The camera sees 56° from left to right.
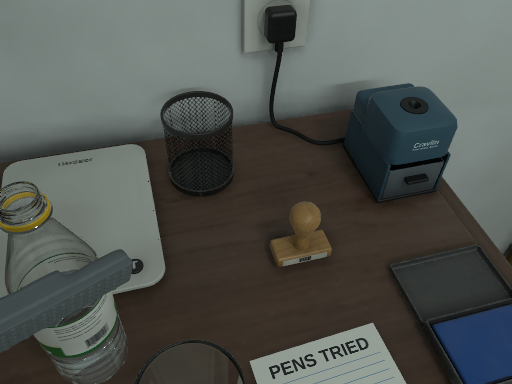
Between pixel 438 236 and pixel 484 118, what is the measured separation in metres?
0.392

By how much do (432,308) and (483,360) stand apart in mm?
66

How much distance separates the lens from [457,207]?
22.82 inches

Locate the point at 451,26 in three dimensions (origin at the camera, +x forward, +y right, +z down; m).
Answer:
(0.676, 0.277, -0.235)

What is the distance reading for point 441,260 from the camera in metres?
0.520

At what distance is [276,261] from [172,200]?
0.511 feet

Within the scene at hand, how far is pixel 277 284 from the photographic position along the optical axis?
0.497 metres

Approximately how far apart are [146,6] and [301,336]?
39.6cm

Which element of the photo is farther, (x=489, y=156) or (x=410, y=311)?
(x=489, y=156)

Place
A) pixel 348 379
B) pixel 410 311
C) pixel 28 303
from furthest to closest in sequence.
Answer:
pixel 410 311 → pixel 348 379 → pixel 28 303

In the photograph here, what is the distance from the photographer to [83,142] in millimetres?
647

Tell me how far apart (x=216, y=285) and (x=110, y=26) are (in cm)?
31.6

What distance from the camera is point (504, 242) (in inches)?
47.17

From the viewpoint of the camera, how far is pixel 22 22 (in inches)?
20.33

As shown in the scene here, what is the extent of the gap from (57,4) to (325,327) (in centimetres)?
43.9

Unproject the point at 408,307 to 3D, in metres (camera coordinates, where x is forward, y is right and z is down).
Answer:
(0.482, 0.154, 0.117)

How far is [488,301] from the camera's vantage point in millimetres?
486

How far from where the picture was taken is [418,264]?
516mm

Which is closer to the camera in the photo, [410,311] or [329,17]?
[410,311]

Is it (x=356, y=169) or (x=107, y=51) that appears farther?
(x=356, y=169)

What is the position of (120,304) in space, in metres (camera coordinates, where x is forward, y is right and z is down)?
(0.477, -0.135, 0.112)

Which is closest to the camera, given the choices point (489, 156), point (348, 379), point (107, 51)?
point (348, 379)

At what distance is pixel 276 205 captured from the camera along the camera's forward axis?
57.4cm
